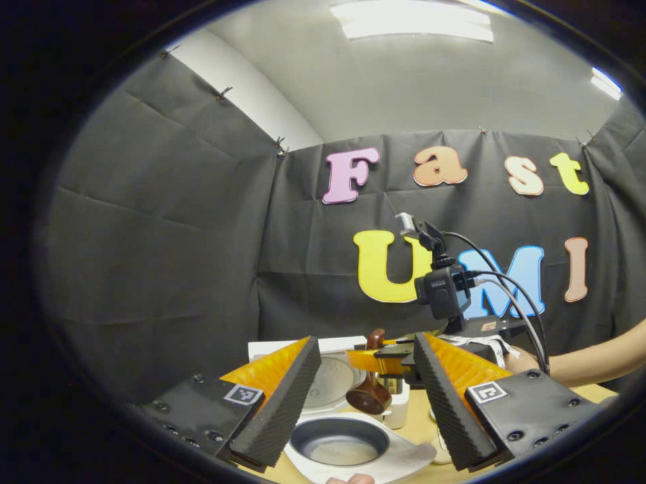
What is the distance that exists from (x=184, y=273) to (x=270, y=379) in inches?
24.77

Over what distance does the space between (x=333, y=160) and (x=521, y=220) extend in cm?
66.4

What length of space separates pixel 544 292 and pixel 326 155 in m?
0.896

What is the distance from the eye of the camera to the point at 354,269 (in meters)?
0.606

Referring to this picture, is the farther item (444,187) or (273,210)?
(273,210)

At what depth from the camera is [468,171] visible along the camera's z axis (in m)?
0.510

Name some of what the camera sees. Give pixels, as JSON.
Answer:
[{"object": "small white container", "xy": [398, 411]}, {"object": "white rice cooker", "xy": [403, 456]}, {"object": "dark wooden spoon", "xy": [369, 398]}]

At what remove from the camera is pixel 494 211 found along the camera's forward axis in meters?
0.458

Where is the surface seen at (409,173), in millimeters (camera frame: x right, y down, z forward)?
(259, -246, 594)

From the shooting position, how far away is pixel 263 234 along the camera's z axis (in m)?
0.778

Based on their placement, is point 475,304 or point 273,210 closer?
point 475,304

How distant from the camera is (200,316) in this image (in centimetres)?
57.9

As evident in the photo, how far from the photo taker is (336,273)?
62.7 cm

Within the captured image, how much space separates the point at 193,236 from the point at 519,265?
38.01 inches

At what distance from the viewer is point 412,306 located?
514mm

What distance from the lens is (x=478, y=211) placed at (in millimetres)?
480

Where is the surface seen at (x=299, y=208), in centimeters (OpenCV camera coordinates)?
(-8.5, -13.2, 73.2)

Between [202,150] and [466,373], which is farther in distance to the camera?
[202,150]
